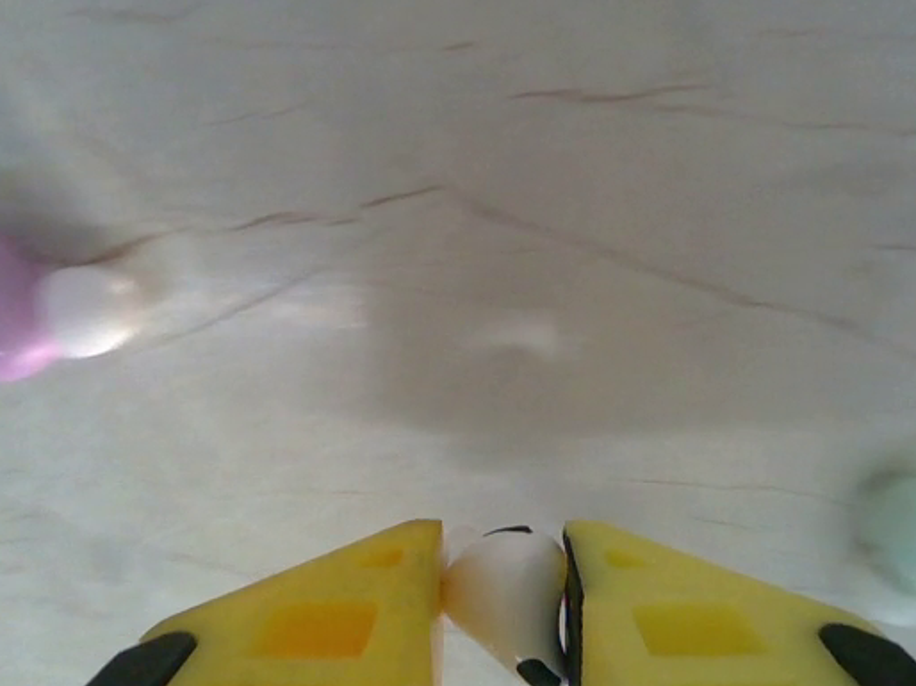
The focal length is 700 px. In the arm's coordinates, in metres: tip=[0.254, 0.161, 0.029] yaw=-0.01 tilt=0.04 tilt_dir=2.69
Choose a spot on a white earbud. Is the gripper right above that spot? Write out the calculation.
White earbud: pixel (503, 590)
Where the gripper would land: (503, 558)
Offset right in the picture ≈ 0.001 m
Offset up in the picture ≈ 0.002 m
Picture right, in the arm's axes = (cos(yaw), sin(yaw)) = (cos(-0.01), sin(-0.01)) = (1.000, -0.010)
Picture up, in the arm's axes = (-sin(yaw), cos(yaw)) = (0.010, 1.000)
Move = offset right × picture right + offset up × picture up = 0.001 × (1.000, -0.010) + 0.002 × (0.010, 1.000) = (0.001, 0.002) m
New position = tip + move = (0.254, 0.161) + (0.001, 0.002) = (0.255, 0.163) m
Distance to move = √(0.001² + 0.002²) = 0.002 m
Lined up (within 0.02 m)? 0.002 < 0.02, so yes
